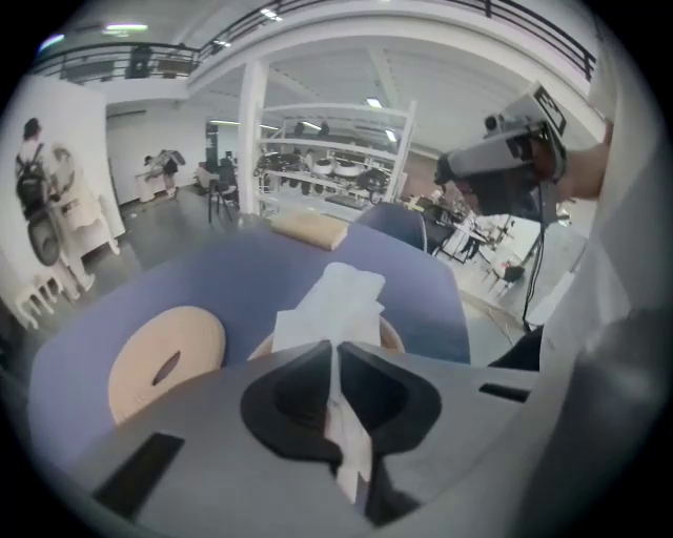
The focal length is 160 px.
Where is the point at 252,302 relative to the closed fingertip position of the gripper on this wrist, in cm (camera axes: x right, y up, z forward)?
(-16.1, -1.4, 16.5)

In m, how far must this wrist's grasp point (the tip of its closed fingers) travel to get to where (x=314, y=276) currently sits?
0.26

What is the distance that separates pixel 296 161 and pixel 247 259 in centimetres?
222.0

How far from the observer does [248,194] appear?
85.72 inches

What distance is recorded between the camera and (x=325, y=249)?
474 mm

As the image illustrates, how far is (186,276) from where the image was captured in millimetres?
284

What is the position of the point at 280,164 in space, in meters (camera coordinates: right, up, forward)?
(-0.736, 1.387, 1.874)

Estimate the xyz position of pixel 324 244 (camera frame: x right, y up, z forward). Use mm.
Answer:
(-30, 65, 465)

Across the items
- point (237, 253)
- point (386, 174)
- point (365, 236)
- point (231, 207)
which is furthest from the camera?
point (231, 207)

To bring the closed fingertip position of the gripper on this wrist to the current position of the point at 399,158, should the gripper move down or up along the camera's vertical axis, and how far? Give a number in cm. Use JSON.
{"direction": "up", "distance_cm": 107.9}

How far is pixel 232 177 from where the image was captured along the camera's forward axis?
7.677ft

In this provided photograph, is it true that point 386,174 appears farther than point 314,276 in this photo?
Yes

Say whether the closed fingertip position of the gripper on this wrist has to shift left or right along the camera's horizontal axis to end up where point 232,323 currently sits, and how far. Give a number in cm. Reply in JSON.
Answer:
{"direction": "left", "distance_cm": 17.7}

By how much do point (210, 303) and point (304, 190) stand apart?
270.4 centimetres

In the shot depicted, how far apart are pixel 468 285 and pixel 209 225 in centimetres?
428.2

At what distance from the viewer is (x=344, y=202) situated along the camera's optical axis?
2.49m

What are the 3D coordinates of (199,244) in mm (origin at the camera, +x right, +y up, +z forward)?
(-1621, 264, 1554)

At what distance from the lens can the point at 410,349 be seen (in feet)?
0.81

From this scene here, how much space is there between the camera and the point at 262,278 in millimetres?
329

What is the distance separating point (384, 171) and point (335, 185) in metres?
0.57

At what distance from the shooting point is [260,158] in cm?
196.9

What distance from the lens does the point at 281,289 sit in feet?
1.03

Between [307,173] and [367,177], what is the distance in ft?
2.80

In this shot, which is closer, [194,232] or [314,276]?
[314,276]

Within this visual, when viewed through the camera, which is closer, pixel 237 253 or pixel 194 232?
pixel 237 253

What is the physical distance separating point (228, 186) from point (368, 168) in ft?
6.50

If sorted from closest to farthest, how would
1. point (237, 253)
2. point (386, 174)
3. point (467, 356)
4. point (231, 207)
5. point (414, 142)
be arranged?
1. point (467, 356)
2. point (237, 253)
3. point (386, 174)
4. point (231, 207)
5. point (414, 142)
